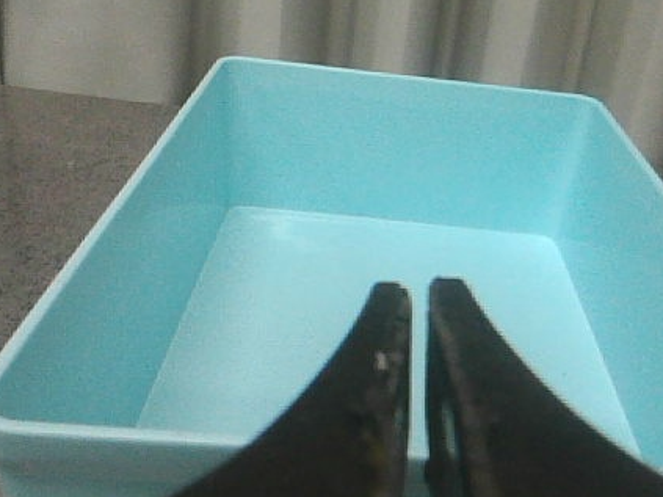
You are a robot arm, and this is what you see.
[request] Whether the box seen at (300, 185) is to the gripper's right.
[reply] no
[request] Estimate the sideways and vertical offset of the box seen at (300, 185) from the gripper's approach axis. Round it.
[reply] left 7 centimetres, down 12 centimetres
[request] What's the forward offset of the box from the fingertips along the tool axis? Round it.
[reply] 37 centimetres
